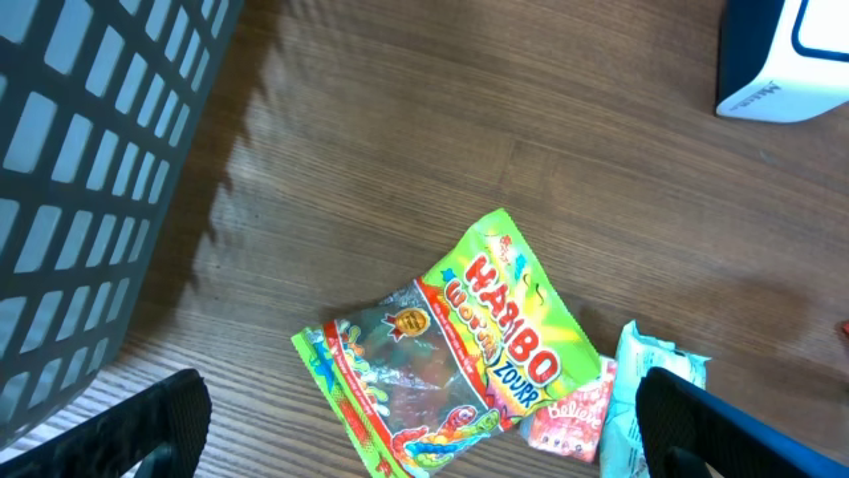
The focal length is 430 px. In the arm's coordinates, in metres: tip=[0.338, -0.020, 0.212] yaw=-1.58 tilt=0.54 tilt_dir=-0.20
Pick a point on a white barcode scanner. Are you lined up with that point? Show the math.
White barcode scanner: at (783, 85)
Going straight down, the gripper lands at: (388, 309)
Gap right in the image: about 0.282 m
Gap up in the image: about 0.166 m
Image right, in the arm's axes = (cos(yaw), sin(yaw)) = (cos(-1.58), sin(-1.58)) = (-0.009, -1.000)
Image up, in the arm's axes = (-sin(yaw), cos(yaw)) = (1.000, -0.009)
Move = gap right * image right + gap up * image up = 0.282 * (-0.009, -1.000) + 0.166 * (1.000, -0.009) = (0.163, -0.283) m
Goal = tip + move = (0.338, -0.020) + (0.163, -0.283) = (0.501, -0.303) m
Distance to move = sqrt(0.163^2 + (-0.283)^2) = 0.327 m
Lined up (within 0.02 m)? 0.327 >= 0.02, so no
